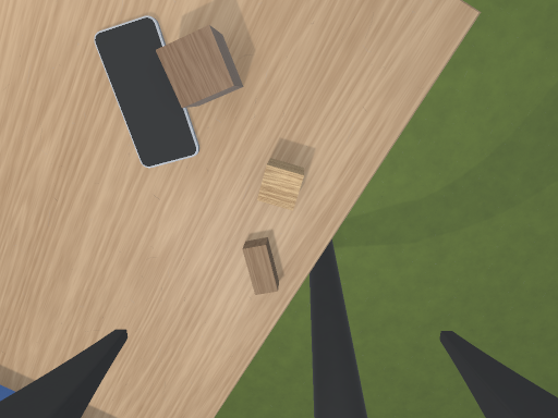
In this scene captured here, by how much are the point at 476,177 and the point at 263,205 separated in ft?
3.574

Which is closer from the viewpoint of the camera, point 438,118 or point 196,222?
point 196,222

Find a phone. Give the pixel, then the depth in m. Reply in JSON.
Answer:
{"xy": [146, 91], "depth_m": 0.379}

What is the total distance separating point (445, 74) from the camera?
1.136m

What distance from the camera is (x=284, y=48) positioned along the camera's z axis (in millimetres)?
364

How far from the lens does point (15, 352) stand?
1.696 feet

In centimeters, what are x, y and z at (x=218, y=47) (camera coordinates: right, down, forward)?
(-5.5, -14.7, 31.7)

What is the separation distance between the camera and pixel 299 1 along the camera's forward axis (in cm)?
35.0

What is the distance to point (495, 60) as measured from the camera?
111.4 cm

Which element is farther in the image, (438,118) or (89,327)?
(438,118)

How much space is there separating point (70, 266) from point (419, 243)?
1.181 m

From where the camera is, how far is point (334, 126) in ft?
1.266

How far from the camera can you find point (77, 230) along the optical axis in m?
0.447

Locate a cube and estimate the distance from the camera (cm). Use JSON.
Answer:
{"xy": [281, 184], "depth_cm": 36.8}

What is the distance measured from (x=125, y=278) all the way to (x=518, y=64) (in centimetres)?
128.8

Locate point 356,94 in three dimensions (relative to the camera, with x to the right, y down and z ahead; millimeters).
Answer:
(83, -123, 374)

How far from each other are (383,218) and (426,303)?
41.2cm

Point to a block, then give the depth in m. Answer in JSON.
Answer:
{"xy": [199, 66], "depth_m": 0.323}

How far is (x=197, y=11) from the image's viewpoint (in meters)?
0.359

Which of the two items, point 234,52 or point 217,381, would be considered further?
point 217,381
